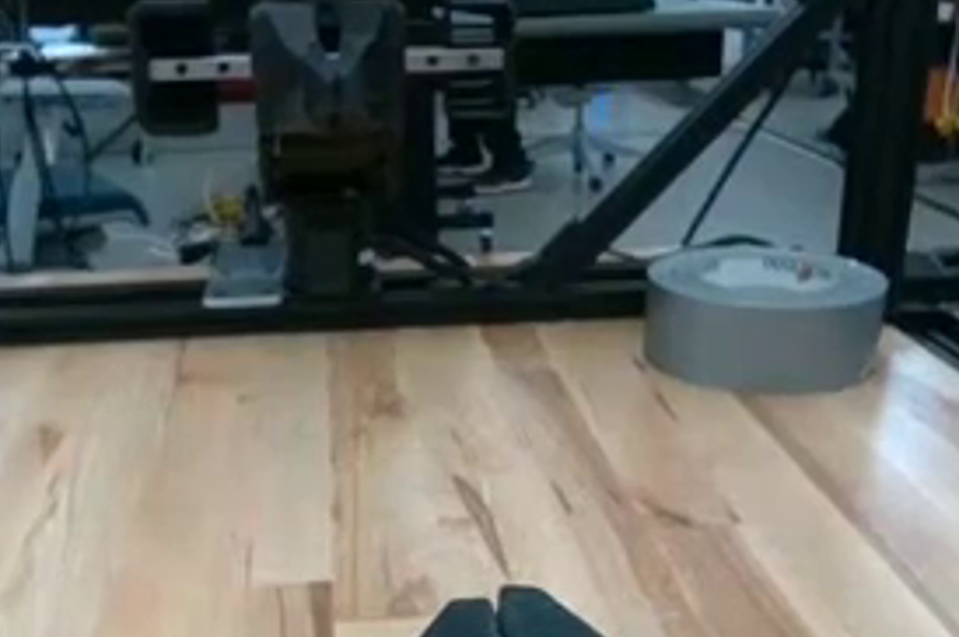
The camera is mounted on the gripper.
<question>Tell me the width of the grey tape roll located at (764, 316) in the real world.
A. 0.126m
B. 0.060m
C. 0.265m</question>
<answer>A.</answer>
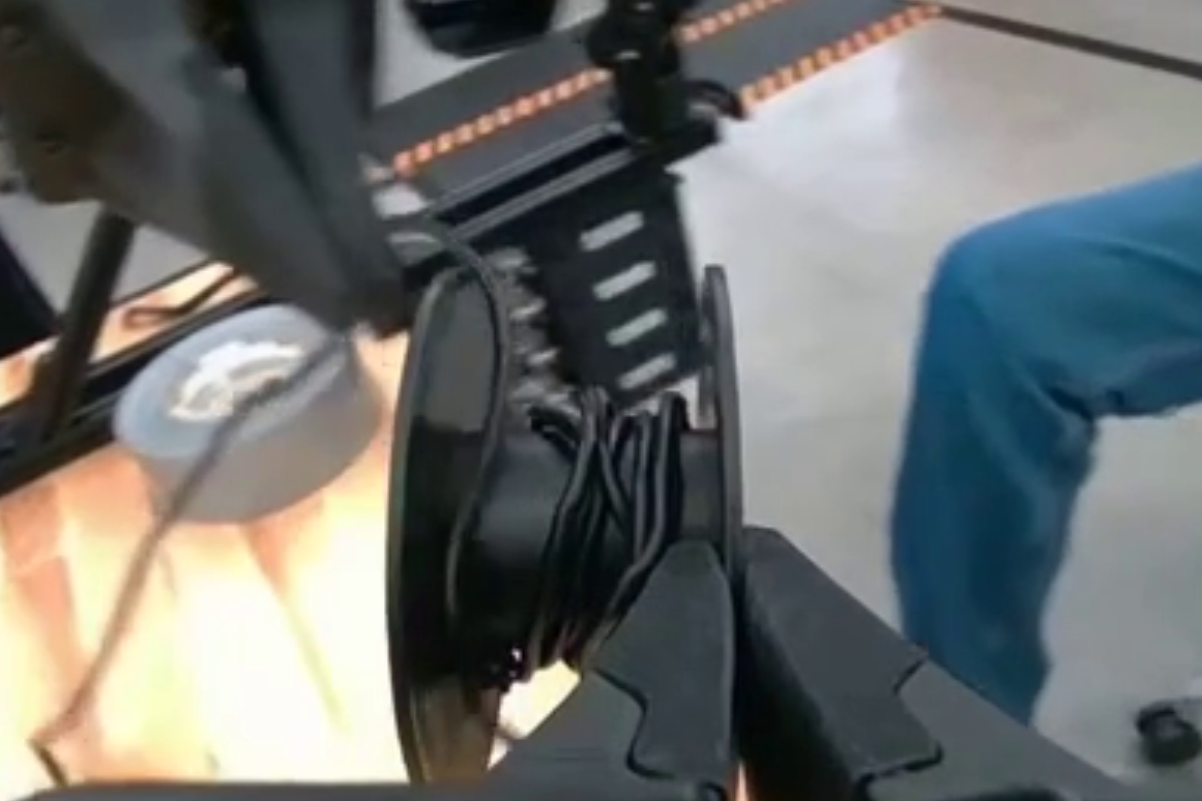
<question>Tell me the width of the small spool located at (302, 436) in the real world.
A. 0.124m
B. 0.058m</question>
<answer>A.</answer>
